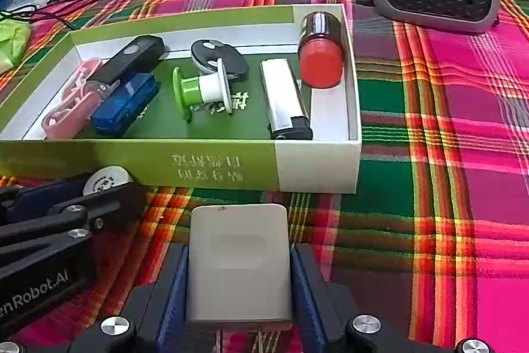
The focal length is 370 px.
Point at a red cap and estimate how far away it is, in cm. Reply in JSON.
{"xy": [319, 56], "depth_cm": 21.3}
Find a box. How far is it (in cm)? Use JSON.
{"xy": [189, 156], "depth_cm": 17.2}
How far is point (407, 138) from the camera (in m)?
0.19
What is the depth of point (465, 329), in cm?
11.6
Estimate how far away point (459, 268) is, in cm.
13.5
